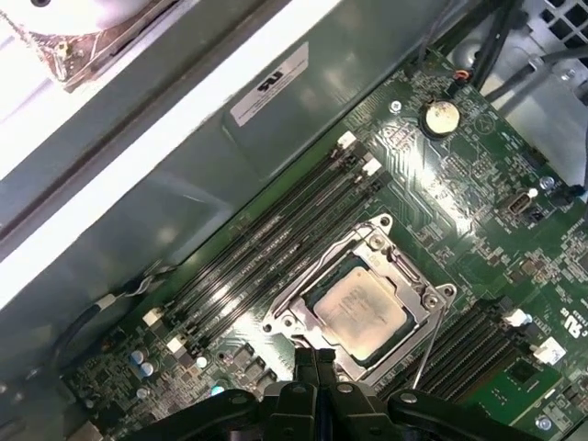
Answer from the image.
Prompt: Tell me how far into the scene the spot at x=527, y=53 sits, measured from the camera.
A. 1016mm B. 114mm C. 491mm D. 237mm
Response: D.

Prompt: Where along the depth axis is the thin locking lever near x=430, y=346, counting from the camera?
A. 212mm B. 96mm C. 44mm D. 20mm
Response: A.

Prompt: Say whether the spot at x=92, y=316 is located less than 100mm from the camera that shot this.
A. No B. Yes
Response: A.

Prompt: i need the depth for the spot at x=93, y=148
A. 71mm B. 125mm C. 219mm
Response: A.

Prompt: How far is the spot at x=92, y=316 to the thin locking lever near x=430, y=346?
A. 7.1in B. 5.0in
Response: A.

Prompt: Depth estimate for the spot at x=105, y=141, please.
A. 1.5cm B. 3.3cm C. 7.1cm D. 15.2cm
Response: C.

